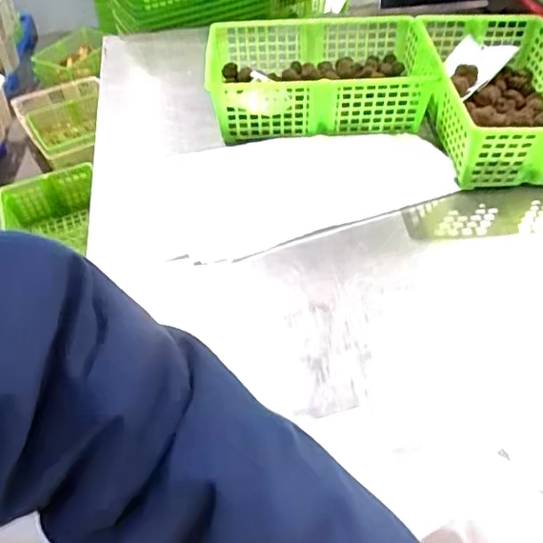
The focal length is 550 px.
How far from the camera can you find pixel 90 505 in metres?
0.25

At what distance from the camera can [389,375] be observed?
0.56 meters

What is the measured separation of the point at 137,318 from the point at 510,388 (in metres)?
0.42

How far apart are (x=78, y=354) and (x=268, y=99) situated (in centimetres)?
61.7

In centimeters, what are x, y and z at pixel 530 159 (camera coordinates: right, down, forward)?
(32.9, -14.3, 70.0)

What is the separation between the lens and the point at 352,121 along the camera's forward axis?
81.5cm

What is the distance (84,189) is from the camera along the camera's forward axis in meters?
1.32

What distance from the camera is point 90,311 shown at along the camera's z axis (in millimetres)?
257

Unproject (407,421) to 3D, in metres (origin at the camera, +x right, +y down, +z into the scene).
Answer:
(0.129, 0.143, 0.523)

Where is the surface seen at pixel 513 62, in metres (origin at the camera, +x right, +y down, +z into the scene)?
(0.386, -0.333, 0.874)

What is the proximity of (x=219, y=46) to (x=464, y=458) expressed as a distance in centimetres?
70.6

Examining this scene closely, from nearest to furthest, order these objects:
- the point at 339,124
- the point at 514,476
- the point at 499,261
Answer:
the point at 514,476 < the point at 499,261 < the point at 339,124

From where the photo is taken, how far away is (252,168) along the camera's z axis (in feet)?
3.04

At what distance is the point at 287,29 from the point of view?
0.88 metres

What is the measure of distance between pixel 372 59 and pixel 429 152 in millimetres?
186

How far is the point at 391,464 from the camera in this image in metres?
0.50

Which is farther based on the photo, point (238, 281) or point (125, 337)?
point (238, 281)

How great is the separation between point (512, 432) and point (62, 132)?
76.13 inches

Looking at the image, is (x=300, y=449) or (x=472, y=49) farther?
(x=472, y=49)

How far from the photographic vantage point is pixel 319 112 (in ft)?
2.63

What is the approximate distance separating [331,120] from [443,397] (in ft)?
1.47

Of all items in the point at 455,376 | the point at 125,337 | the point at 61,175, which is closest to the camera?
the point at 125,337

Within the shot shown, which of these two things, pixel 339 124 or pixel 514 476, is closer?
pixel 514 476
